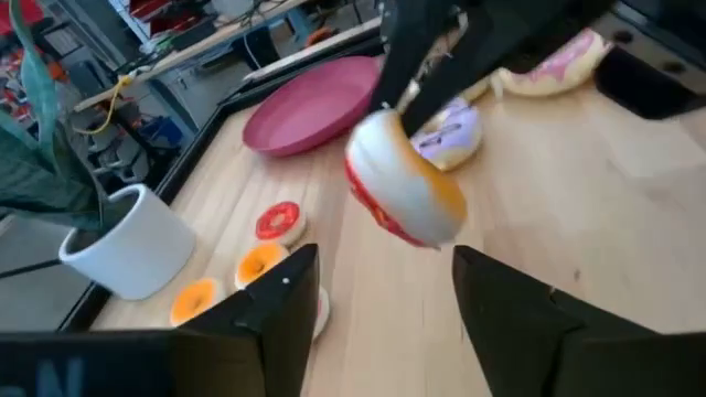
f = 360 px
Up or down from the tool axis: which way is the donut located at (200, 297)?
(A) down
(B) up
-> A
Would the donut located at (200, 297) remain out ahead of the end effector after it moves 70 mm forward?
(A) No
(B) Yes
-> B
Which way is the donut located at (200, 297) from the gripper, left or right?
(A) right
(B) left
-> B
